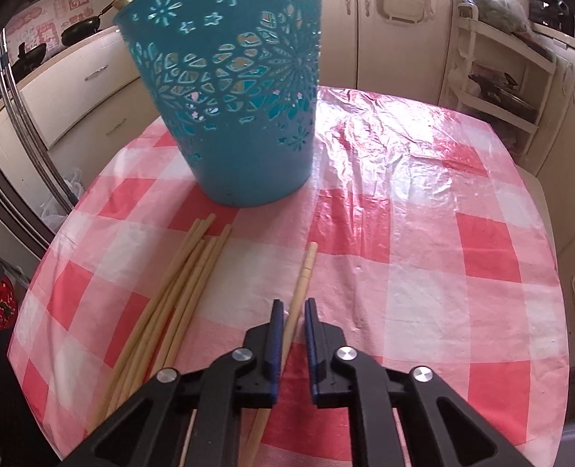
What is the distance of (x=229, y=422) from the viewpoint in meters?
0.048

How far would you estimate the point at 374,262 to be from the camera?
0.461 feet

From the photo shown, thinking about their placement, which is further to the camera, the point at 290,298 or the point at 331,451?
the point at 290,298

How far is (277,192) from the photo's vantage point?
0.175 m

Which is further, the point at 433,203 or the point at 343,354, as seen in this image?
the point at 433,203

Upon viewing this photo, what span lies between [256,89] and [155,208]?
0.466 feet

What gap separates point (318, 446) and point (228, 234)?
0.140m

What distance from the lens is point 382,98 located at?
11.07 inches

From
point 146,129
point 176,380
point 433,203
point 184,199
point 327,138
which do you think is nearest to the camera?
point 176,380

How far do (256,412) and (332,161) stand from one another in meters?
0.192

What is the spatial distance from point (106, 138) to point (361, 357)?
4.512ft

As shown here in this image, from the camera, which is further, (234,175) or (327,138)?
(327,138)

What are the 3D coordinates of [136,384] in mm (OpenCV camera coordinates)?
(-90, 86, 101)

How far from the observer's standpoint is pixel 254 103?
0.371 ft

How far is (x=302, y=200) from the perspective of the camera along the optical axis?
7.01 inches

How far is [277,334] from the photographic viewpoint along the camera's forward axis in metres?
0.092

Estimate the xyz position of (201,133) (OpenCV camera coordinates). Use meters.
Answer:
(-0.049, -0.058, 0.125)

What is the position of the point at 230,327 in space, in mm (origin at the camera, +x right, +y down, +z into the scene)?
(-32, 52, 125)

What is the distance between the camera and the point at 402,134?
22.4cm

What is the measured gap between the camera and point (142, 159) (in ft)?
0.821

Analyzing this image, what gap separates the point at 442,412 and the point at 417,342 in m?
0.064

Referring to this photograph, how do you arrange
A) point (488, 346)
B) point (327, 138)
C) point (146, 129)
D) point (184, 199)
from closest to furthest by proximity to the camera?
1. point (488, 346)
2. point (184, 199)
3. point (327, 138)
4. point (146, 129)

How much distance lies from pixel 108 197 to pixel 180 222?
125 mm
